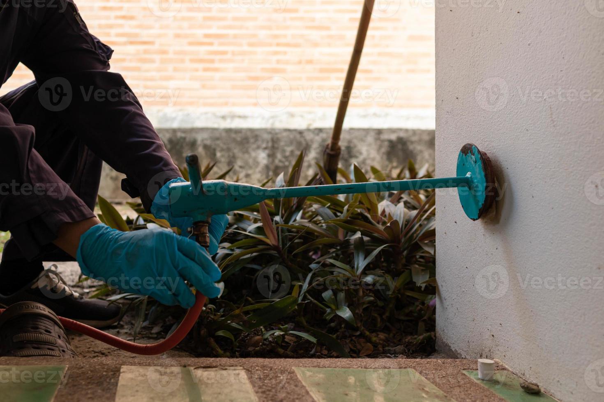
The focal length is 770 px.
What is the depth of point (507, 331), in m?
1.019
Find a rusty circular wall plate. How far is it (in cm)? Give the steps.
Pixel: (479, 181)
Edges: (472, 144), (479, 218)
Size in pixels = sqrt((479 - 472)**2 + (218 - 144)**2) = 74 px
Actual size ~ 10.1 cm
Depth = focal length * actual size / size in pixels = 770 * 10.1 / 74 = 105.1 cm
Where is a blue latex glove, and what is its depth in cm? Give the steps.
Pixel: (148, 263)
Edges: (78, 246), (218, 279)
Size in pixels = sqrt((218 - 78)**2 + (279 - 246)**2) = 144 px
Actual size ~ 17.9 cm
Depth = focal length * actual size / size in pixels = 770 * 17.9 / 144 = 95.7 cm
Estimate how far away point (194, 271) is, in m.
0.949
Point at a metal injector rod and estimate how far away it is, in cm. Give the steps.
Pixel: (250, 194)
Edges: (171, 201), (492, 179)
Size in pixels = sqrt((492 - 171)**2 + (201 - 179)**2) = 322 px
Actual size ~ 41.4 cm
Depth = focal length * actual size / size in pixels = 770 * 41.4 / 322 = 99.0 cm
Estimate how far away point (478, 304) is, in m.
1.091
